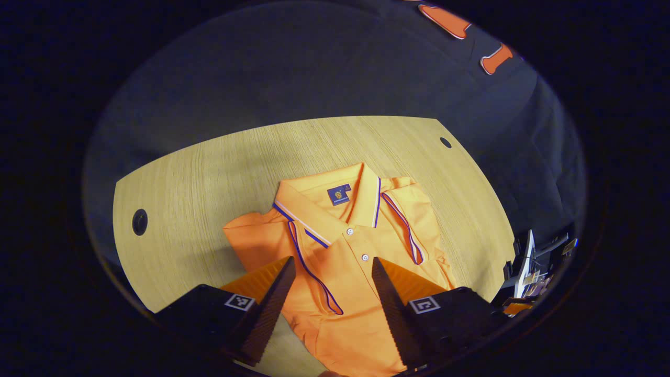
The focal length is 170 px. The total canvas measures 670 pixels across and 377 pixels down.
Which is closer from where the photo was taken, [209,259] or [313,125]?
[209,259]

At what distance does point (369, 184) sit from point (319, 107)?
21.5 centimetres

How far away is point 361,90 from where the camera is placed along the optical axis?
0.299 meters

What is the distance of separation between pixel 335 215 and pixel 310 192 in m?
0.056

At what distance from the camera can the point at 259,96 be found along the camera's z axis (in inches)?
8.65

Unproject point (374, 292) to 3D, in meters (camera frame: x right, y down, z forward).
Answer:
(0.059, 0.172, 0.204)

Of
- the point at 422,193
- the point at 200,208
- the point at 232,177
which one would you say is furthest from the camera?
the point at 422,193

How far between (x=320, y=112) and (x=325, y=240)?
29.9 centimetres

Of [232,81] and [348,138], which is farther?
[348,138]

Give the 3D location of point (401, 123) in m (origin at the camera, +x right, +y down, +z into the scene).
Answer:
(0.204, -0.241, 0.449)

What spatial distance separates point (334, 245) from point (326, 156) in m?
0.184

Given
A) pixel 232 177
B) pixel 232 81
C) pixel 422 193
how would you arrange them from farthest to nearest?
1. pixel 422 193
2. pixel 232 177
3. pixel 232 81

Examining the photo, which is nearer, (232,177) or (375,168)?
(232,177)

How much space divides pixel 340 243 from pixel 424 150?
37.7cm

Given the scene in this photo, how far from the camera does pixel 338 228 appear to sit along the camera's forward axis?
0.239 meters

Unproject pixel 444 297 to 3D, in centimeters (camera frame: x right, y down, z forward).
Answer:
(6.3, 7.0, 6.2)

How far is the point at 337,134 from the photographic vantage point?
0.349m

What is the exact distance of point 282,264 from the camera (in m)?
0.134

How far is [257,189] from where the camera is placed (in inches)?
9.75

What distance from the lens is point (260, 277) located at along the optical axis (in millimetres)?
105

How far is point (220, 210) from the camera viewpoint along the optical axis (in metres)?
0.215

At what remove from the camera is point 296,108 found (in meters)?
0.293

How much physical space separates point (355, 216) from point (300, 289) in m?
0.147
